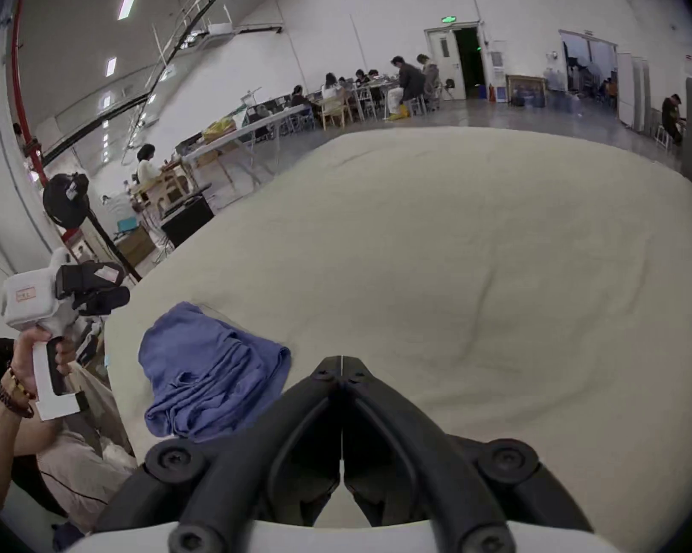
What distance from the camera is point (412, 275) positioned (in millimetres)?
348

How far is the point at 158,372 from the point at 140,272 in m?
2.590

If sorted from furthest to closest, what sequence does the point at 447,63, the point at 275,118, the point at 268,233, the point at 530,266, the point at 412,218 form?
the point at 447,63 > the point at 275,118 > the point at 268,233 > the point at 412,218 > the point at 530,266

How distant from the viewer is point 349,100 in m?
4.502

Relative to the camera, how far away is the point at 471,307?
28.1cm

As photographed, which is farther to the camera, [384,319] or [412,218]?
[412,218]

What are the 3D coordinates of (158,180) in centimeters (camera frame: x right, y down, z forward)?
(-263.8, -130.1, 255.9)

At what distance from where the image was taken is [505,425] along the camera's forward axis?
173 millimetres

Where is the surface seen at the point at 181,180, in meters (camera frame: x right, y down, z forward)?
(-2.416, -1.372, 2.830)

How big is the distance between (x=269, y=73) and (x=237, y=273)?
9.971 m

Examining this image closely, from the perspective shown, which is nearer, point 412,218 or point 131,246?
point 412,218

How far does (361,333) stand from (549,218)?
0.403m

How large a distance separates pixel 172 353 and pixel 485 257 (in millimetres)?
491

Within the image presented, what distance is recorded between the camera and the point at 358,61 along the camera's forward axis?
5.203 metres

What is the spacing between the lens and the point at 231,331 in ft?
1.023

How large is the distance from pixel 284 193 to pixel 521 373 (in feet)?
2.526

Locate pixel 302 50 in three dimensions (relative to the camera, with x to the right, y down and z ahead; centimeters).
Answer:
(-138.1, -730.4, 546.9)

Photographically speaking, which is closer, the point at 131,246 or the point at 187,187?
the point at 131,246

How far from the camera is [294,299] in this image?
0.378 metres

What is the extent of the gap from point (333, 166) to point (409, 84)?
4111mm

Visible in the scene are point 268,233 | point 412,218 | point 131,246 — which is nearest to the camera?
point 412,218

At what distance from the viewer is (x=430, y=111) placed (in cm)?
415.8

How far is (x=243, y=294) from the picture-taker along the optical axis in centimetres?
42.3
